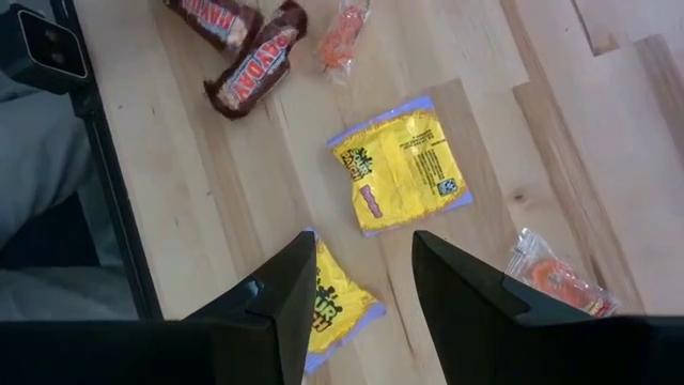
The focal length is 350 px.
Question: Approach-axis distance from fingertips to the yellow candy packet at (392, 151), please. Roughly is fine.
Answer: about 14 cm

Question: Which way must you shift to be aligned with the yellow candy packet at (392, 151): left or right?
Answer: right

